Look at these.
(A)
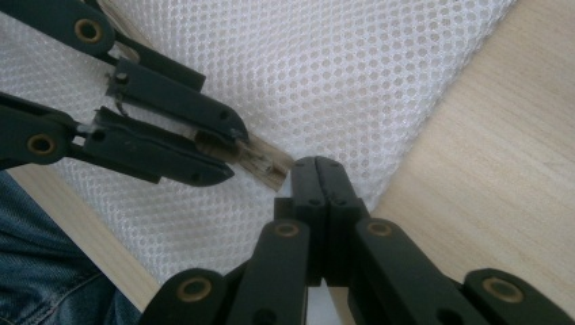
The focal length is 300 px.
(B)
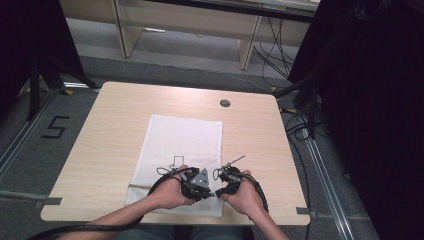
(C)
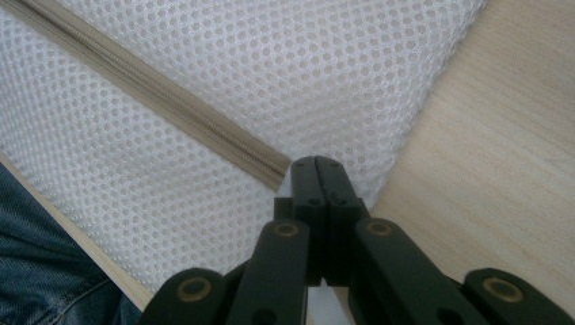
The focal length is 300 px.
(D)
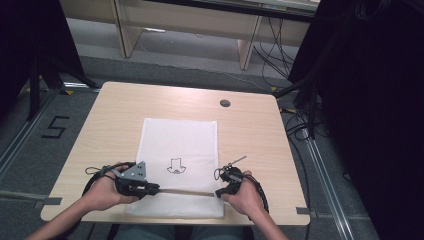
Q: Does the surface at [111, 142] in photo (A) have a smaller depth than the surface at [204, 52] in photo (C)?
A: yes
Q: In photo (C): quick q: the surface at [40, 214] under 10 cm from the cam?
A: no
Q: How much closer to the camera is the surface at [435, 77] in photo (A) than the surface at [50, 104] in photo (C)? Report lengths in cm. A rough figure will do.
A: 3 cm
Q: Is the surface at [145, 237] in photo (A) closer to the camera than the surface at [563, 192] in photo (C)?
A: no
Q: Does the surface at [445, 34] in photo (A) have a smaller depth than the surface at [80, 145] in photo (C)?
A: yes
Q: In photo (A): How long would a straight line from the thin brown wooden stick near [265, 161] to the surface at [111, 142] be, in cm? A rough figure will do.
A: around 5 cm
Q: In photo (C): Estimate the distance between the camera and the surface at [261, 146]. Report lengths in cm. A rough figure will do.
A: around 10 cm
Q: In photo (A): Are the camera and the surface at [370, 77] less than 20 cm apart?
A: yes
